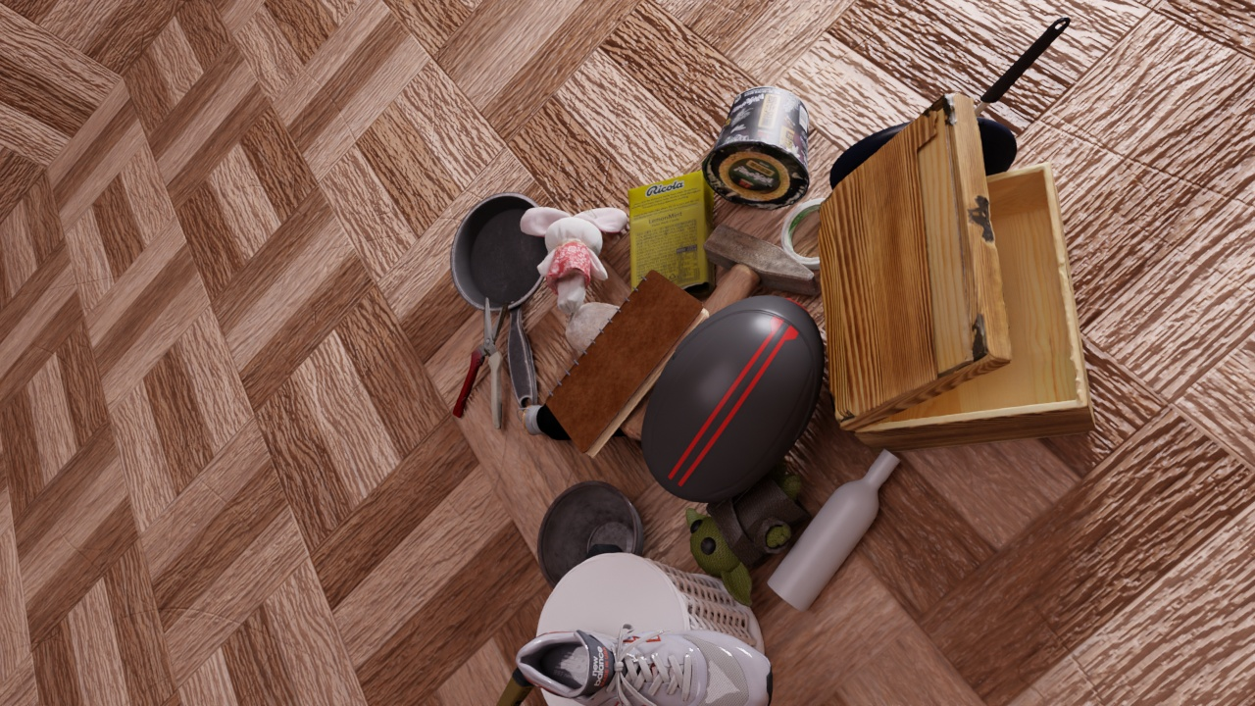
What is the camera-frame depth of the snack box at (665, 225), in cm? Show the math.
Edges: (697, 170), (697, 296)
Actual span parallel to the image plane ≈ 17.5 cm
Apparent span = 296 - 170 = 126 px
Focal length ≈ 900 px
Distance = focal length × actual span / apparent span = 900 × 17.5 / 126 = 125.0 cm
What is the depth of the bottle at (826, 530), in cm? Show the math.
Edges: (893, 454), (783, 600)
Actual span parallel to the image plane ≈ 20.1 cm
Apparent span = √((893 - 783)² + (600 - 454)²) = 183 px
Distance = focal length × actual span / apparent span = 900 × 20.1 / 183 = 98.9 cm
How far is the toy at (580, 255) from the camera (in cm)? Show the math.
Edges: (569, 214), (569, 316)
Actual span parallel to the image plane ≈ 14.5 cm
Apparent span = 316 - 214 = 102 px
Distance = focal length × actual span / apparent span = 900 × 14.5 / 102 = 127.9 cm
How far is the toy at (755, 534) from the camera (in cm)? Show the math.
Edges: (783, 464), (707, 574)
Actual span parallel to the image plane ≈ 15.2 cm
Apparent span = √((783 - 707)² + (574 - 464)²) = 134 px
Distance = focal length × actual span / apparent span = 900 × 15.2 / 134 = 102.1 cm
